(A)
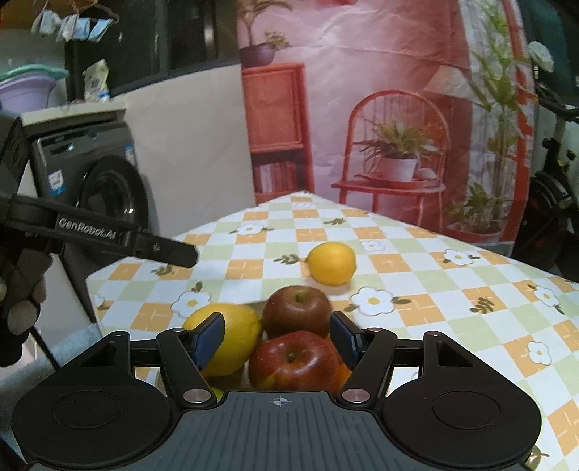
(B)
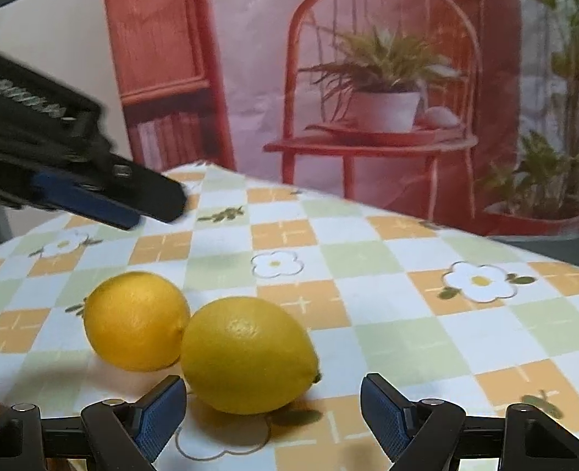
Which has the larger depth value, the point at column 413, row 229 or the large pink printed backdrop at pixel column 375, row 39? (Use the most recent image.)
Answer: The large pink printed backdrop at pixel column 375, row 39 is more distant.
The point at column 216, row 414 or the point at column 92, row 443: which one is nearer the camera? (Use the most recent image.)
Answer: Pretty sure it's the point at column 92, row 443.
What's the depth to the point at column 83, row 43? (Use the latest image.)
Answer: Depth: 93.2 cm.
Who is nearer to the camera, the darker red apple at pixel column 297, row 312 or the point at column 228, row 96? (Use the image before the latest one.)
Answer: The darker red apple at pixel column 297, row 312, it seems.
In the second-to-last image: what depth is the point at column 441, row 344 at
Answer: About 7.6 cm from the camera.
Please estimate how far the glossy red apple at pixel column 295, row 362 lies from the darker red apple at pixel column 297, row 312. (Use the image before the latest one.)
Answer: It's about 6.1 cm.
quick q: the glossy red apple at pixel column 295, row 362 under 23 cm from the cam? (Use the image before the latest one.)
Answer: yes
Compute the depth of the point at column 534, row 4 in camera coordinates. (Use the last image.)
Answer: The point at column 534, row 4 sits about 68.0 cm away.
